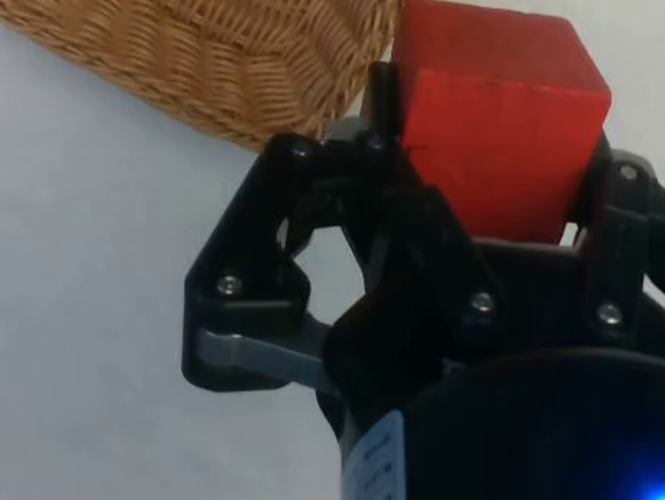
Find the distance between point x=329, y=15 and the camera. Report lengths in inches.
About 18.4 inches.
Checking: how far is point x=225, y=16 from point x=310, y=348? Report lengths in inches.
roughly 14.0 inches
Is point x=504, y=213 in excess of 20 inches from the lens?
Nope.
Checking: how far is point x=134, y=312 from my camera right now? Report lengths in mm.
Looks like 590 millimetres.
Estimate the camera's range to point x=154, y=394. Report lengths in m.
It's roughly 0.627 metres from the lens.
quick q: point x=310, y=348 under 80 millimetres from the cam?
Nope.
